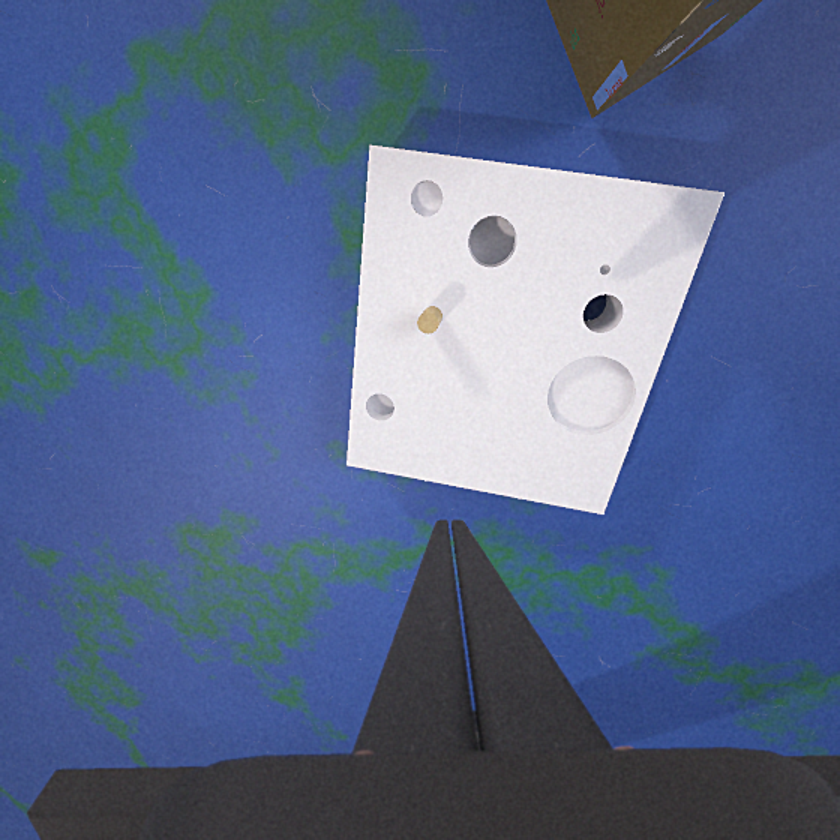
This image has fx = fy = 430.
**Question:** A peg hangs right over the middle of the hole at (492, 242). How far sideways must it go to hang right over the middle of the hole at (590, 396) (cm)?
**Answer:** 8.6

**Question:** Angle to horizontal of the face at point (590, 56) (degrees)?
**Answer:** 90

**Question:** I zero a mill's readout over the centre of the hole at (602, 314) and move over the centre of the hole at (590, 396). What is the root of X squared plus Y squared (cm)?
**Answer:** 3.9

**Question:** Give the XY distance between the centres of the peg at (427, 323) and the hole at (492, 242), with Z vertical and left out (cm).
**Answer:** 4.1

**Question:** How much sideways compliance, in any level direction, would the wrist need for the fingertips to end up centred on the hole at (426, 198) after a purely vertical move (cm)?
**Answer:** 9.5

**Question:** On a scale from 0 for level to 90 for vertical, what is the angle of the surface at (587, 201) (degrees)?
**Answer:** 0

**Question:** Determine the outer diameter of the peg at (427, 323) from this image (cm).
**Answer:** 0.9

